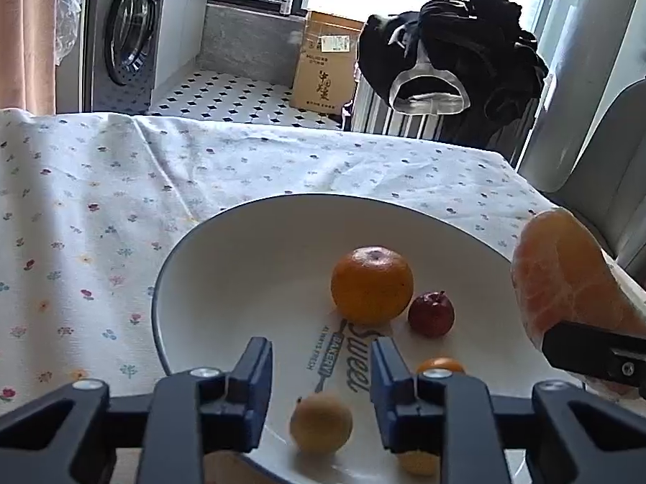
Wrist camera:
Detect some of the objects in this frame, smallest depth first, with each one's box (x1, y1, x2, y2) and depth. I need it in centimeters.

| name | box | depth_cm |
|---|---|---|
| light brown round fruit | [289, 391, 353, 455] | 19.8 |
| light brown round fruit | [397, 451, 441, 477] | 20.1 |
| orange fruit | [330, 247, 414, 325] | 26.8 |
| cardboard box | [291, 12, 363, 116] | 244.7 |

